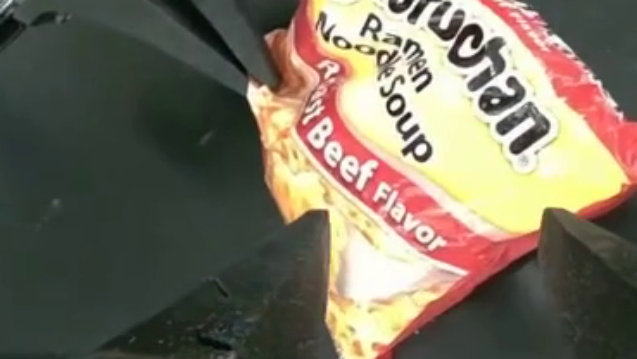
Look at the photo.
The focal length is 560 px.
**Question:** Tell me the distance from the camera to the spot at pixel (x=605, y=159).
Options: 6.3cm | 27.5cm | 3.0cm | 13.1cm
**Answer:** 13.1cm

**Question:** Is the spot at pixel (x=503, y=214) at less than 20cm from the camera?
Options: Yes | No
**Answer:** Yes

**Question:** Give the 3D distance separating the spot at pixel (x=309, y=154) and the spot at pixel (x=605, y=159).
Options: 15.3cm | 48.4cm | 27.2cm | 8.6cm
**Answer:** 8.6cm

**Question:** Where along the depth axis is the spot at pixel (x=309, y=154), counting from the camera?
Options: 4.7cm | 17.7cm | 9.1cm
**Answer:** 17.7cm

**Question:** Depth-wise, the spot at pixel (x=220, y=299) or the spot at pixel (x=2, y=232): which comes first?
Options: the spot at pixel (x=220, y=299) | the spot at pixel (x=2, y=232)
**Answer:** the spot at pixel (x=220, y=299)

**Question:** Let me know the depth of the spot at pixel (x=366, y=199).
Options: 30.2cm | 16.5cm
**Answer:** 16.5cm

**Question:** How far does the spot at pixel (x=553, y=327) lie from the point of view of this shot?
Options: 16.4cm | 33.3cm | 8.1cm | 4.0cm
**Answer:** 16.4cm

